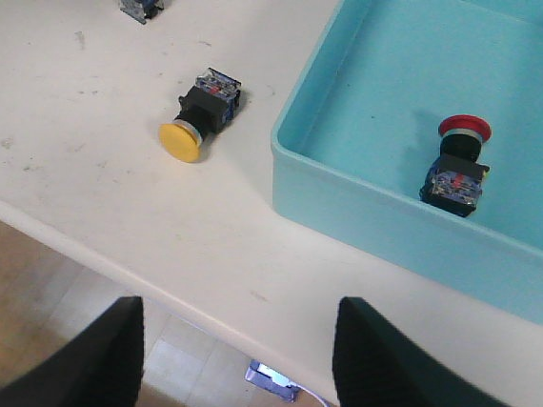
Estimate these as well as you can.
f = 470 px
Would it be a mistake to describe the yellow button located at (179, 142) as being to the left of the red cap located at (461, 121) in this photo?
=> No
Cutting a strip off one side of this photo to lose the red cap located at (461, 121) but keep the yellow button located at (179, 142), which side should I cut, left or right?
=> Right
